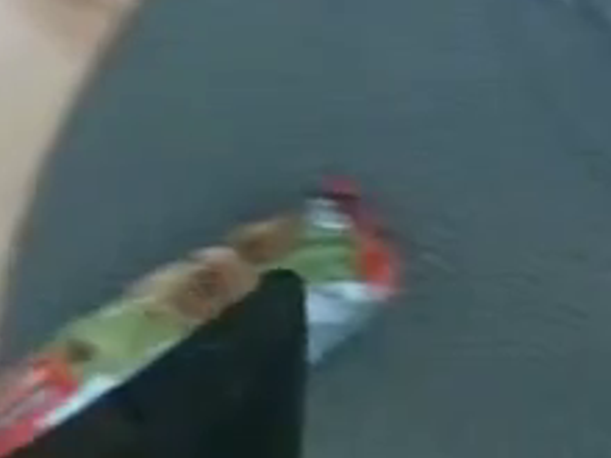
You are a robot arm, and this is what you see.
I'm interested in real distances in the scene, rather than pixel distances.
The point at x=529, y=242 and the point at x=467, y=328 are 2.7 centimetres apart.
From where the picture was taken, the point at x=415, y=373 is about 23.4 centimetres away.
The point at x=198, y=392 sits 7.7 centimetres from the camera.
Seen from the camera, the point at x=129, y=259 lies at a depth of 25.2 centimetres.
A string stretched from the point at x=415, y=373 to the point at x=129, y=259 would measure 8.3 centimetres.
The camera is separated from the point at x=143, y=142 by 25.4 centimetres.
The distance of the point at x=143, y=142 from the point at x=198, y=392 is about 18.4 centimetres.
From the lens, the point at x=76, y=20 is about 26.2 centimetres away.
